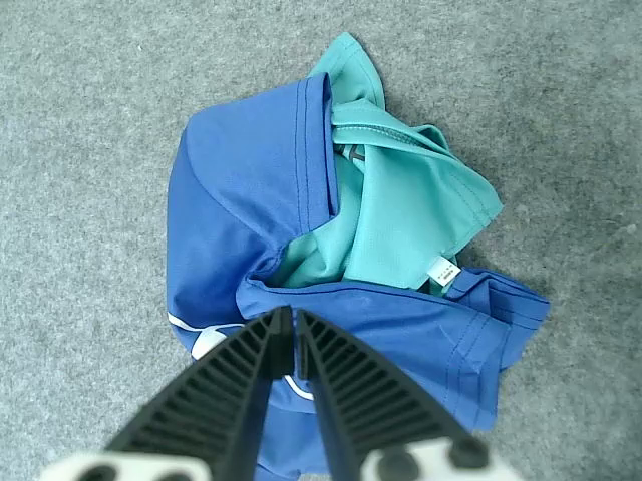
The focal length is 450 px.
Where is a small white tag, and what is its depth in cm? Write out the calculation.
Position in the image: (442, 271)
Edges: (432, 263), (452, 278)
Apparent span = sqrt((452 - 432)**2 + (278 - 263)**2) = 25 px
Physical span ~ 1.4 cm
Distance from the camera = focal length * physical span / apparent span = 450 * 1.4 / 25 = 25.2 cm
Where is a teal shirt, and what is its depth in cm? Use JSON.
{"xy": [413, 204], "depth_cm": 25.4}
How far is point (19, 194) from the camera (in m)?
0.388
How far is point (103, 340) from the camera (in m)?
0.351
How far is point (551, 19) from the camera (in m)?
0.285
